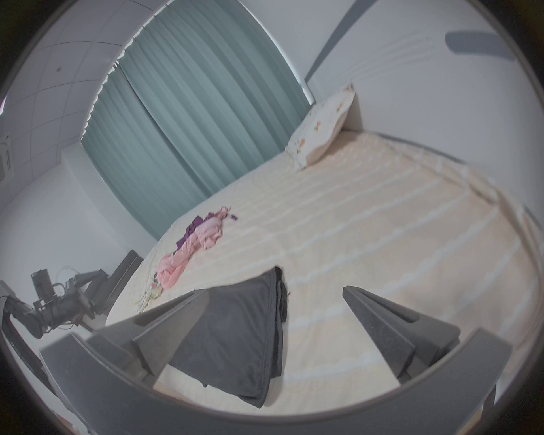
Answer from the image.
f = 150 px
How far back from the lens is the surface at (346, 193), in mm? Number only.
365
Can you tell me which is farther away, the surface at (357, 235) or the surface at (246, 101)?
surface at (246, 101)
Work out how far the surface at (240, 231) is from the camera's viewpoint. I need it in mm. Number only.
520
